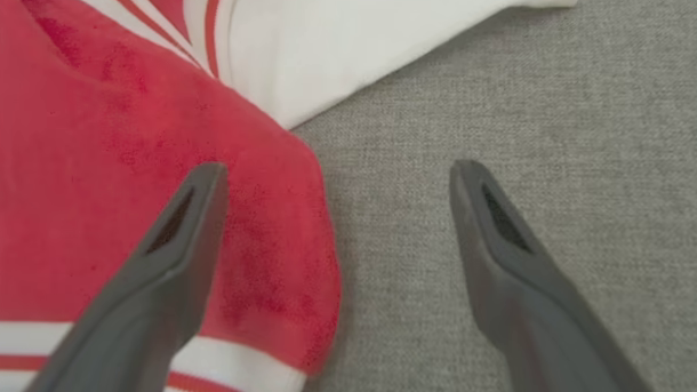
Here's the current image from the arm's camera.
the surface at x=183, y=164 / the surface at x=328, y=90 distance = 4.9cm.
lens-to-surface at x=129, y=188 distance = 12.9cm.
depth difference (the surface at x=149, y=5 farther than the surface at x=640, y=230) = 3.5cm.
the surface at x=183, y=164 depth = 12.8cm.
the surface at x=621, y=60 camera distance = 14.2cm.
